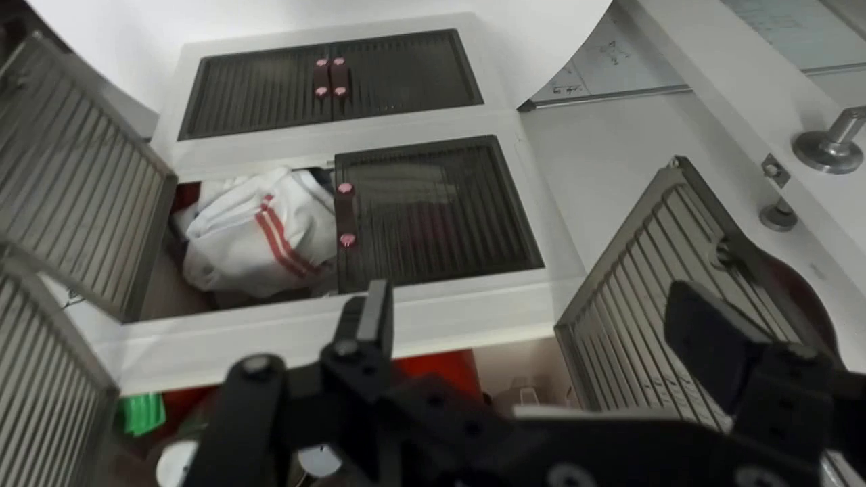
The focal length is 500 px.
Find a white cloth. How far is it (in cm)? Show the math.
Position in the image: (262, 227)
Edge pixels: (259, 174), (259, 297)
Size in the image = 297 − 174 = 123 px
True size ≈ 15.8 cm
Distance from the camera = focal length × true size ÷ size in the image = 500 × 15.8 ÷ 123 = 64.2 cm
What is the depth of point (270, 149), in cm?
62.1
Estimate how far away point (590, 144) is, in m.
1.098
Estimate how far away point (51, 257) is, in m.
0.401
